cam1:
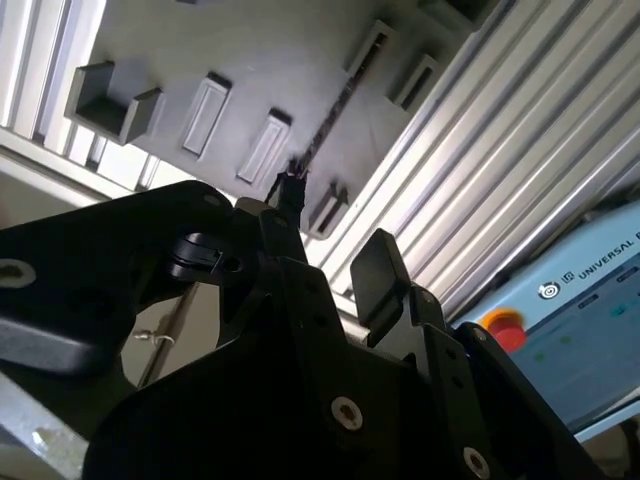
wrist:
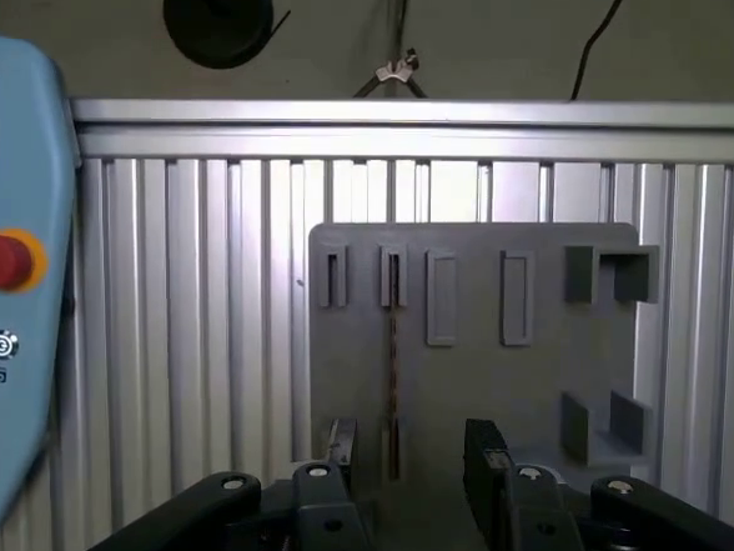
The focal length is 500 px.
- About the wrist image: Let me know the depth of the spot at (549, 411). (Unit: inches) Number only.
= 12.3
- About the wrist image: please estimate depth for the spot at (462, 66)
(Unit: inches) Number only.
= 43.2
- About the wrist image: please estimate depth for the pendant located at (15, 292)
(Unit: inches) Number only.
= 11.1
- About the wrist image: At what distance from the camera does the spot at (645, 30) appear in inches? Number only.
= 42.9
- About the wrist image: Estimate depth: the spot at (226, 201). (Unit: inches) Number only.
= 12.3
